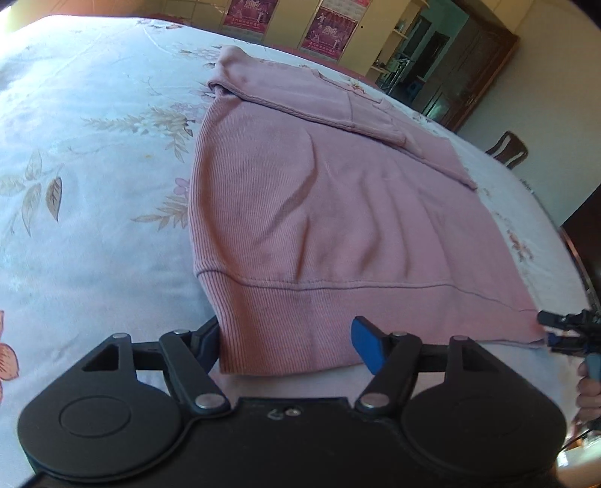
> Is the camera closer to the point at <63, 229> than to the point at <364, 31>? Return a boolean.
true
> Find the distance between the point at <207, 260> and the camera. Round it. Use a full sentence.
From the lens, the point at <207, 260> is about 15 cm away.
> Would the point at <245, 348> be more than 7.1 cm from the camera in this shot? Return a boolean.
true
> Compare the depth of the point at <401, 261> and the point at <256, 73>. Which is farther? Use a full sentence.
Measured from the camera, the farther of the point at <401, 261> and the point at <256, 73> is the point at <256, 73>.
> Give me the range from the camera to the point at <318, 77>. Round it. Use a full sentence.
The estimated depth of the point at <318, 77> from the camera is 49 cm.
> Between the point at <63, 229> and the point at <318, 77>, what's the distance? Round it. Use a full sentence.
The real-world distance between the point at <63, 229> and the point at <318, 77> is approximately 54 cm.
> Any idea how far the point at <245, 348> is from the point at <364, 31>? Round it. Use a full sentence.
The segment joining the point at <245, 348> and the point at <364, 31> has a length of 288 cm.
